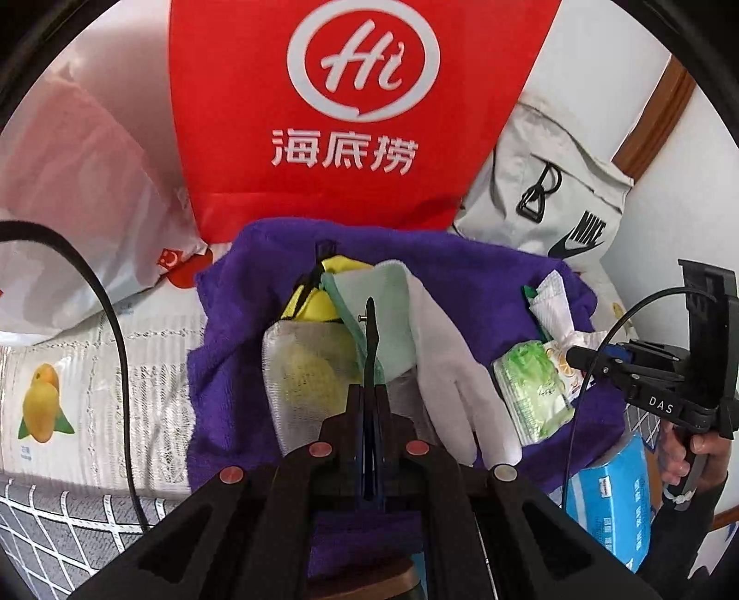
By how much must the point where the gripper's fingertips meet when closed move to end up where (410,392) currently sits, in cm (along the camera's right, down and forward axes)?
(2.8, 0.8, 3.3)

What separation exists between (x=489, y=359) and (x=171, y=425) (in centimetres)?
23.7

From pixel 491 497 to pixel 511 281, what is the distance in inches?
9.65

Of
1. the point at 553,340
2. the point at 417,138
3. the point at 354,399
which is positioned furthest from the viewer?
the point at 553,340

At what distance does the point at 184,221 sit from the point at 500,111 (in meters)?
0.262

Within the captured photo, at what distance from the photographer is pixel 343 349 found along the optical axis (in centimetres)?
14.9

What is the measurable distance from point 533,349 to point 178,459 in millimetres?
265

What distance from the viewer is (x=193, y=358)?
0.399ft

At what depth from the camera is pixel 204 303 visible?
0.591ft

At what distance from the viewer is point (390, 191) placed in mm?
196

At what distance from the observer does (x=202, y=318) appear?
17.9cm

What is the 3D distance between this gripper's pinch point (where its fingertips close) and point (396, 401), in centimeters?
3.5

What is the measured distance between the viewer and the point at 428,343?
6.72 inches

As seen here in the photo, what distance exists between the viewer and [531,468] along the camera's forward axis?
0.165m

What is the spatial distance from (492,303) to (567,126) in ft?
0.682

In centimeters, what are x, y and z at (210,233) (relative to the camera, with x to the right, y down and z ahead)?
(-12.7, -7.2, 20.3)

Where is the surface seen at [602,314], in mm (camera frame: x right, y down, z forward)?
(357, -9, 311)

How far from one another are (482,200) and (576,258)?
6.71 inches

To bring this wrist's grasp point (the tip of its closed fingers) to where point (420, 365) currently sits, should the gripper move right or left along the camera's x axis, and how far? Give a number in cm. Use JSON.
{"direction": "right", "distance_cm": 3.5}

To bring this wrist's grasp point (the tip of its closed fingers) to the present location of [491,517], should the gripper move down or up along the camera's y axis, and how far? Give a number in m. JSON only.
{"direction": "down", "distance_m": 0.019}

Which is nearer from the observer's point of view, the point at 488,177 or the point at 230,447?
the point at 230,447

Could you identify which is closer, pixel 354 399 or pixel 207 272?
pixel 354 399

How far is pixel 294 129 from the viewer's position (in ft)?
0.460

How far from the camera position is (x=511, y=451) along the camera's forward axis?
0.143 metres

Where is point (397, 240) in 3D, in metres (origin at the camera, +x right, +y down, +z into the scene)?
(0.027, -0.062, 0.213)

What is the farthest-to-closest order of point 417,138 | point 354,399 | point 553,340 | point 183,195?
point 553,340 > point 183,195 > point 417,138 > point 354,399
